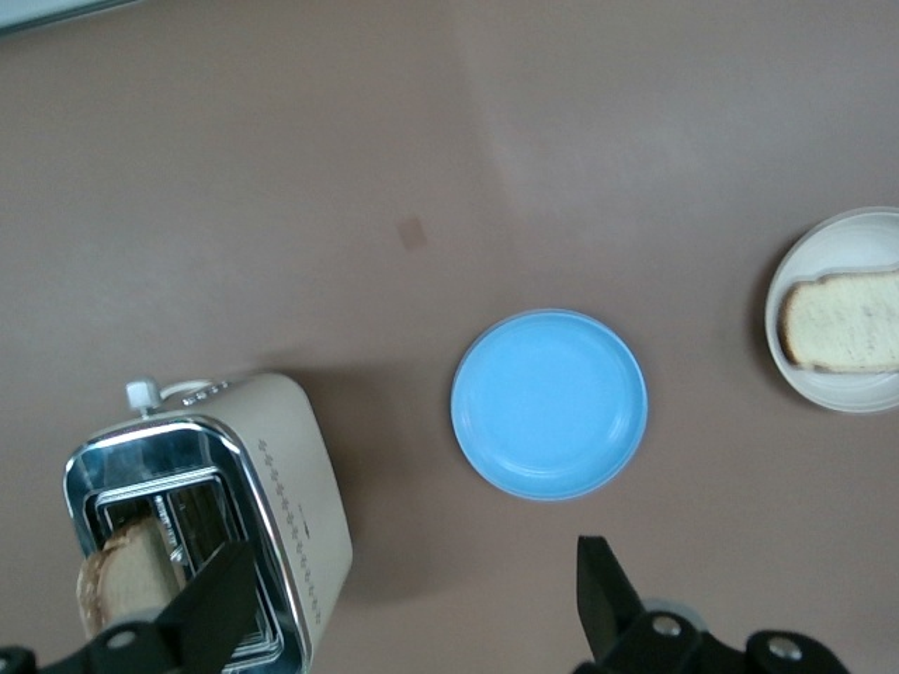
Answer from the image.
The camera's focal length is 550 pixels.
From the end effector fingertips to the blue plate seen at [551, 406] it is 16.5 inches.
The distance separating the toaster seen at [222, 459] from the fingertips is 11.5 inches.
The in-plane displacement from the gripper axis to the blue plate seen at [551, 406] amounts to 4.4 inches right and 1.6 inches down.
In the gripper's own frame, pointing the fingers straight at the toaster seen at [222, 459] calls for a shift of 6.4 inches left and 1.8 inches down.
